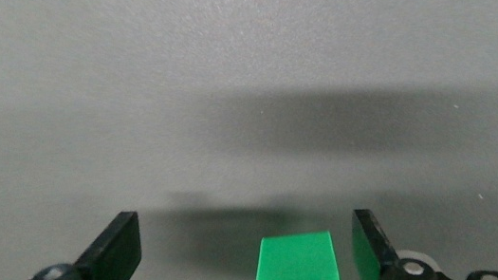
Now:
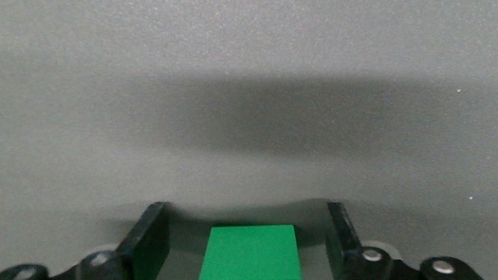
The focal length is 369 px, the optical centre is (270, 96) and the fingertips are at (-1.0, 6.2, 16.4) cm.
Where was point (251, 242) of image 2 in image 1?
[295, 248]
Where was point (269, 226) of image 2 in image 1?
[309, 235]
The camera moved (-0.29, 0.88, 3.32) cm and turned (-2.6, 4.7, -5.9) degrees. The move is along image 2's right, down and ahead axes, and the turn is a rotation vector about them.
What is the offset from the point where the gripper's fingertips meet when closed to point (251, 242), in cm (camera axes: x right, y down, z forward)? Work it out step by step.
Same point in image 1: (295, 248)
Lens distortion: small, but the point shifts too little to triangulate reliably
Estimated depth ~ 13.9 cm
Right of the camera = (x - centre x) * depth / focal length = (251 - 270) * 13.9 / 369 = -0.7 cm
Down from the camera = (y - centre y) * depth / focal length = (242 - 96) * 13.9 / 369 = 5.5 cm
Offset = (right, down, depth) - fingertips = (-0.7, 5.5, 13.9) - (-1.0, 6.2, 16.4) = (0.3, -0.7, -2.5) cm
Between the fingers? yes
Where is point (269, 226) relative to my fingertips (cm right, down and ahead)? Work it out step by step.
Same point in image 1: (309, 235)
Lens distortion: small
Corrected for the turn = (309, 235) rotated by (2.6, -4.7, 5.9) degrees = (265, 217)
Shift in y = 217 - 226 = -9 px, too small to triangulate
Estimated depth ~ 14.9 cm
Right of the camera = (x - centre x) * depth / focal length = (269 - 270) * 14.9 / 369 = 0.0 cm
Down from the camera = (y - centre y) * depth / focal length = (226 - 96) * 14.9 / 369 = 5.2 cm
Offset = (right, down, depth) - fingertips = (0.0, 5.2, 14.9) - (-1.0, 6.2, 16.4) = (1.0, -1.0, -1.5) cm
Between the fingers? maybe
